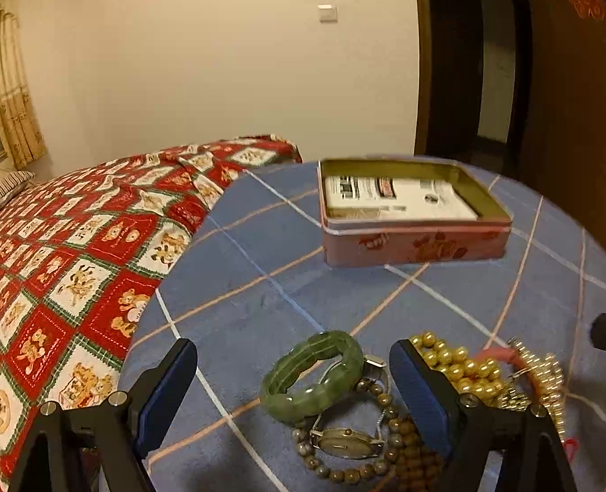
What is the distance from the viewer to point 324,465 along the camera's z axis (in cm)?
11.1

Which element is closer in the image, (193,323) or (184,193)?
(193,323)

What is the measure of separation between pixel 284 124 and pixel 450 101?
2.128 m

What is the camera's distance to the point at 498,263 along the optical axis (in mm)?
234

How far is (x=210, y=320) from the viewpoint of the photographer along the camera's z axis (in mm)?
195

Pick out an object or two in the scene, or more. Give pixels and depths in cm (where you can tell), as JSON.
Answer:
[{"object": "grey bead bracelet", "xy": [343, 475]}, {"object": "wristwatch", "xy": [345, 441], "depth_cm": 11.1}, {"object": "open pink tin", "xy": [414, 246], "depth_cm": 23.1}, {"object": "printed white packet", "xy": [396, 195], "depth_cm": 34.3}, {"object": "green bangle", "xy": [312, 381]}, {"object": "red patterned cover", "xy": [67, 264], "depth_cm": 26.4}]

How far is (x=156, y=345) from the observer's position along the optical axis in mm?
172

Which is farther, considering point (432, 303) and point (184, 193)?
point (184, 193)

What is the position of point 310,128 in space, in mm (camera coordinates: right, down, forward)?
(43, -639, 1391)

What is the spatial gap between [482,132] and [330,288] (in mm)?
3361

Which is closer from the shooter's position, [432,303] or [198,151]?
[432,303]

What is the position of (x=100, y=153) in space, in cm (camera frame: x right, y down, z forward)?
(-156.4, -76.9, 163.0)

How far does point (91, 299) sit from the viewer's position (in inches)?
8.82

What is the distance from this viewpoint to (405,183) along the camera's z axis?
1.158 feet

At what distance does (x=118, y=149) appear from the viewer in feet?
5.243

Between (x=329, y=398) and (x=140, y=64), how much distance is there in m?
1.926

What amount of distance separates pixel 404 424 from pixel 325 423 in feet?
0.157

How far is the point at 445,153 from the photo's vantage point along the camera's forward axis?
7.743 feet
